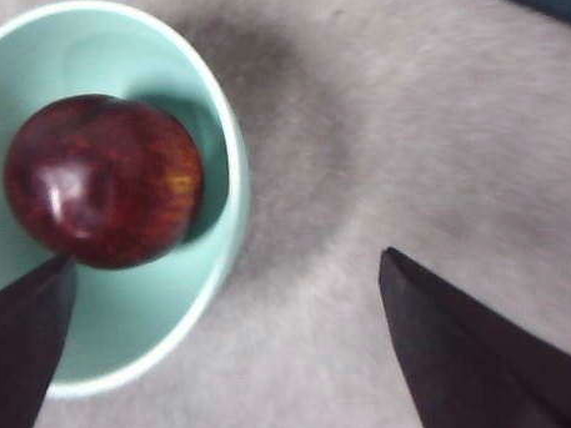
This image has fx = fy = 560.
Q: To push the teal bowl seen at (68, 48) off the farther of the photo's left and right edges, which side of it do I poke, left or right?
1. right
2. left
A: 2.
Q: Which image half, left or right, should the arm drop a lid in so it is on the other side from the dark maroon plum?
1. left
2. right
A: 2.
Q: For the longest reach from an image edge to the teal bowl seen at (68, 48), should the arm enter from the left or right edge?
1. left
2. right
A: 2.
